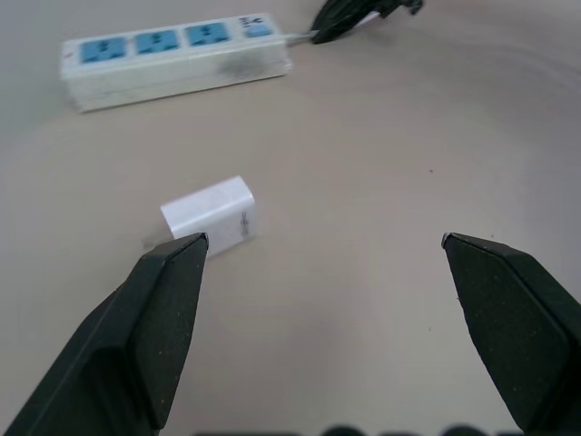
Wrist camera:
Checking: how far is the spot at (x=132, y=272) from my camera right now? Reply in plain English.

The z-distance from the camera to the spot at (x=132, y=272) is 72 mm.

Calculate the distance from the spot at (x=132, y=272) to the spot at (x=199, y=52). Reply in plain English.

distance from the spot at (x=132, y=272) to the spot at (x=199, y=52) is roughly 271 mm

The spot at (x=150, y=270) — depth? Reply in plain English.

The depth of the spot at (x=150, y=270) is 72 mm.

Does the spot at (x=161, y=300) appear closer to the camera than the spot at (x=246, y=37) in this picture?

Yes

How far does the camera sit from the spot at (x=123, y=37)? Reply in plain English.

In camera coordinates, the spot at (x=123, y=37) has a depth of 297 mm.

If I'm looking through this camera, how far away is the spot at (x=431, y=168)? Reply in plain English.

The z-distance from the camera to the spot at (x=431, y=168) is 268 mm.

